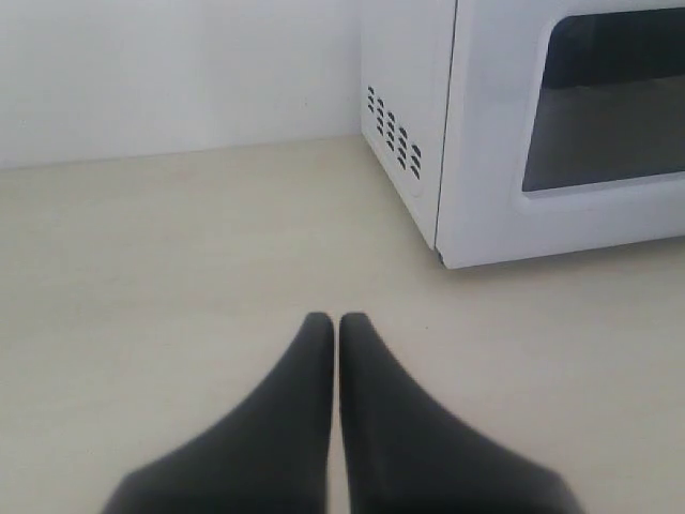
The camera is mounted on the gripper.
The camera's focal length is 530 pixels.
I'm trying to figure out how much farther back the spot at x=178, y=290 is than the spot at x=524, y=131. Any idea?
2.6 inches.

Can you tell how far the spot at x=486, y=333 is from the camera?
14.6 inches.

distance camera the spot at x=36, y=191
22.7 inches.

